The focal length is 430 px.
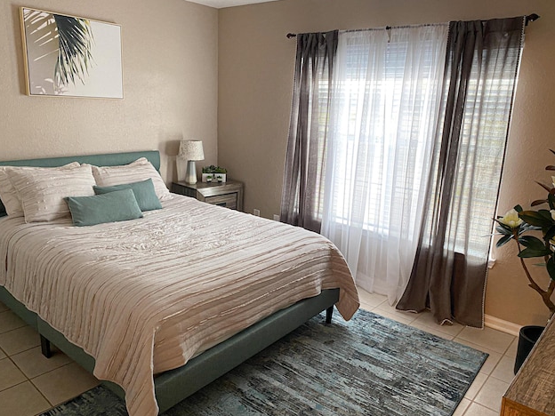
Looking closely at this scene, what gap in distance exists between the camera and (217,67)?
192 inches

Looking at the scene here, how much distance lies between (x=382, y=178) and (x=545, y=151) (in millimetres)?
1203

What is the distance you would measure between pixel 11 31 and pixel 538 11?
3.77 meters

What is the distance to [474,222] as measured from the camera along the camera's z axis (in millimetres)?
3231

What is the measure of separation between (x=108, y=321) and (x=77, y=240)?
871 millimetres

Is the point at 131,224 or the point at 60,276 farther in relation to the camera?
the point at 131,224

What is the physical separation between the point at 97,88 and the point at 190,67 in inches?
43.3

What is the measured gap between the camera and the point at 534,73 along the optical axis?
115 inches

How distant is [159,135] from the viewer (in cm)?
446

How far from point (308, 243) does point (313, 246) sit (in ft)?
0.15

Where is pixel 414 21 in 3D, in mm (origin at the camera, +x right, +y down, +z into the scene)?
(1062, -1449, 3373)

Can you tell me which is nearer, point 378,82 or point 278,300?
point 278,300

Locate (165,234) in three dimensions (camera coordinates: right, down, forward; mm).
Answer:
(-791, 186, 3072)

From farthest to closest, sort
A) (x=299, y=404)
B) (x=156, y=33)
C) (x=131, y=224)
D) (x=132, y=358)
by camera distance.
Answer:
(x=156, y=33) > (x=131, y=224) > (x=299, y=404) > (x=132, y=358)

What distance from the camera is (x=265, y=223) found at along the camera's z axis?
3416 millimetres

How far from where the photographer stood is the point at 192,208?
3.83 m

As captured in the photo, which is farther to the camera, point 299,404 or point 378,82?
point 378,82

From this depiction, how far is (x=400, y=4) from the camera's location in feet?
11.2

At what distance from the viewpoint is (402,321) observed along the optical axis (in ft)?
11.3

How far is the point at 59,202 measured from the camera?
3.23m

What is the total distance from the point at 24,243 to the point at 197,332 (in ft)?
4.86

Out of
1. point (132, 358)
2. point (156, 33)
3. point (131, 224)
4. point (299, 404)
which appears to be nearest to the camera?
point (132, 358)

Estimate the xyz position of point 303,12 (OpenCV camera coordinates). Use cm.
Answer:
(24, -182, 403)
